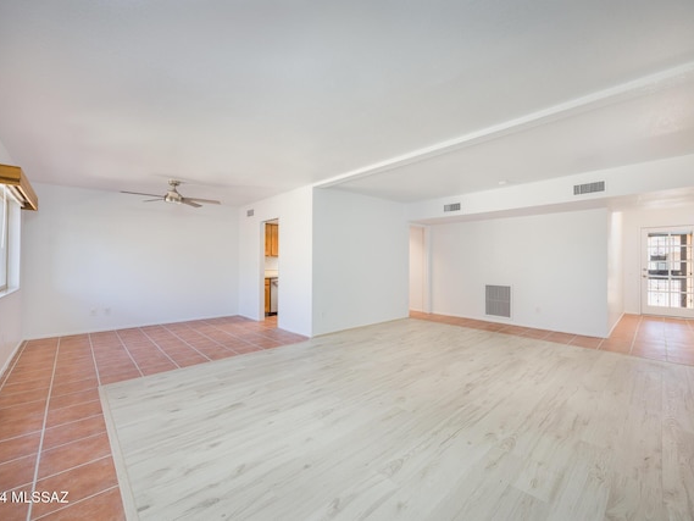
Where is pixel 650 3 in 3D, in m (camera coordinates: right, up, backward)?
(1.51, 1.28, -1.47)

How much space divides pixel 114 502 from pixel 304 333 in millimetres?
3572

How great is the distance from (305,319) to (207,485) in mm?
3421

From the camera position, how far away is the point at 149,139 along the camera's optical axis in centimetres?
323

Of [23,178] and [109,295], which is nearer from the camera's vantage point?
[23,178]

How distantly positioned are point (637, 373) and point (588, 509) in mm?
2781

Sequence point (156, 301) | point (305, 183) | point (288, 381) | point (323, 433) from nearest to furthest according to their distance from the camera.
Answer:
1. point (323, 433)
2. point (288, 381)
3. point (305, 183)
4. point (156, 301)

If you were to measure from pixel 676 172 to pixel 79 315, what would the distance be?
9.09 m

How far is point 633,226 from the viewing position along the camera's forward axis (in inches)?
279

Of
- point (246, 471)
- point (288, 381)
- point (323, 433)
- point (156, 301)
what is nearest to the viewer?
point (246, 471)

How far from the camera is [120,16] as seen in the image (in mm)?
1608

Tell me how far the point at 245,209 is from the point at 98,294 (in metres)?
3.16

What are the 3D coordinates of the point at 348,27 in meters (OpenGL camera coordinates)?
(0.01, 1.29, -1.67)

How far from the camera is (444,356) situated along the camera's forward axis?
13.2ft

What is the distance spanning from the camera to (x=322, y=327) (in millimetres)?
5146

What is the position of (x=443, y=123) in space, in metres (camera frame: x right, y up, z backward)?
(0.91, 1.27, -2.79)

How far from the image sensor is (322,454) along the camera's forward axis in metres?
2.00

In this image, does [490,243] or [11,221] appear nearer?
[11,221]

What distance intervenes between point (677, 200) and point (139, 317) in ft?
30.2

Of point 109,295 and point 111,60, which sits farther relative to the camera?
point 109,295

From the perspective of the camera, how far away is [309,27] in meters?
1.68

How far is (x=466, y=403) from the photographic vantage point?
2712 mm

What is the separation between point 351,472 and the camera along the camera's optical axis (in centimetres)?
182
